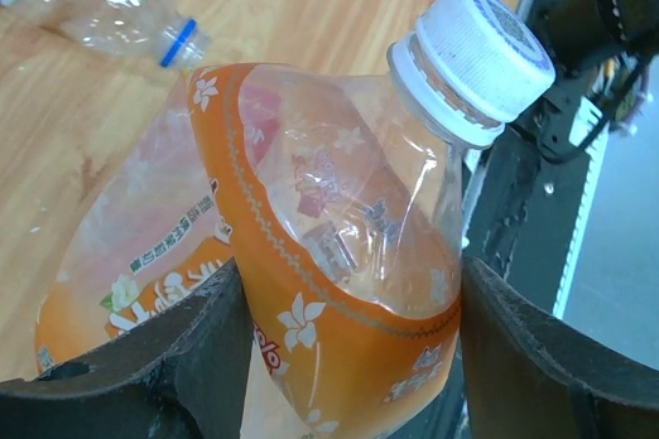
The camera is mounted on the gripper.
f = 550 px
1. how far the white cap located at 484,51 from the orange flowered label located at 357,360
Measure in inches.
A straight line from the white cap located at 484,51 to the orange flowered label located at 357,360 would be 2.6 in long.
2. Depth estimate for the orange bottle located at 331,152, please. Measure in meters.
The orange bottle located at 331,152 has a depth from the camera of 0.121 m.
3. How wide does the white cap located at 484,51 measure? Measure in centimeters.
The white cap located at 484,51 is roughly 2.7 cm across.
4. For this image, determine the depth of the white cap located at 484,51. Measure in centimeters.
The range from the camera to the white cap located at 484,51 is 10.1 cm.
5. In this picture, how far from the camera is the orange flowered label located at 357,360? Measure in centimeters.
Measured from the camera, the orange flowered label located at 357,360 is 11.5 cm away.
